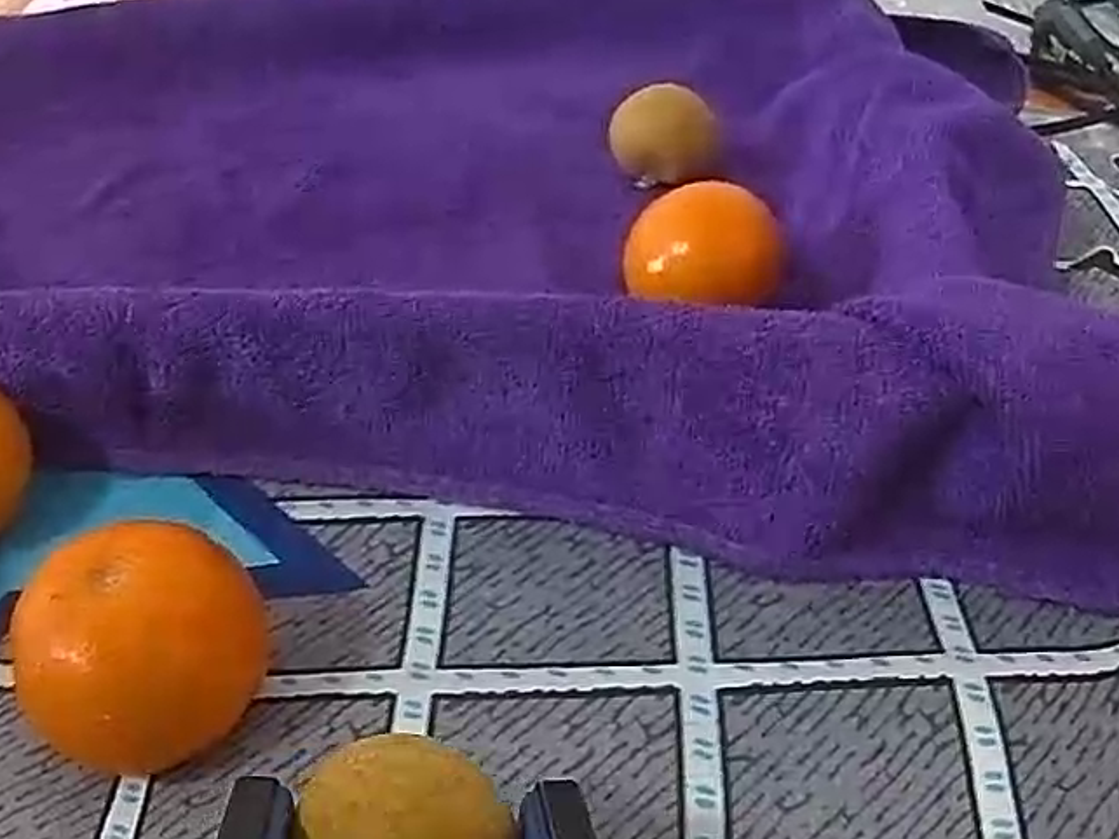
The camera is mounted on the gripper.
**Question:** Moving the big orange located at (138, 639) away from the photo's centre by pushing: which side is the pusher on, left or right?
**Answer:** right

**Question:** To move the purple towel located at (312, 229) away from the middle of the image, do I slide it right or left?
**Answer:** left

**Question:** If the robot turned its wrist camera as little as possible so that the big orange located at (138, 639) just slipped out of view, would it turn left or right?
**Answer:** right

